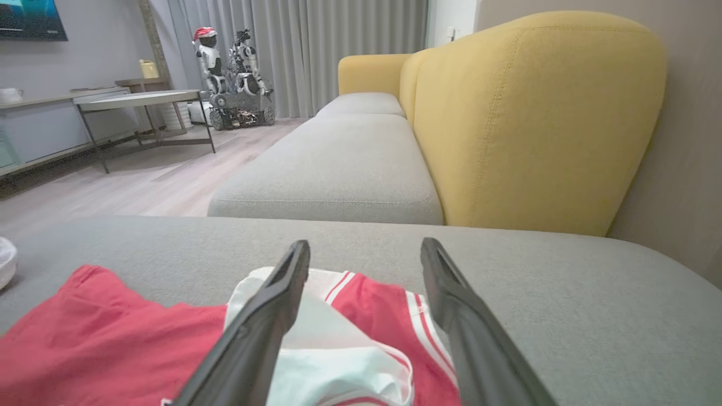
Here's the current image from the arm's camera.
As for the spot at pixel x=560, y=354 and the spot at pixel x=54, y=118, the farther away is the spot at pixel x=54, y=118.
In camera coordinates, the spot at pixel x=375, y=115 has a depth of 145.8 centimetres.
The 3D distance between the spot at pixel x=375, y=115 and the spot at pixel x=520, y=67 comes to 109.7 centimetres.
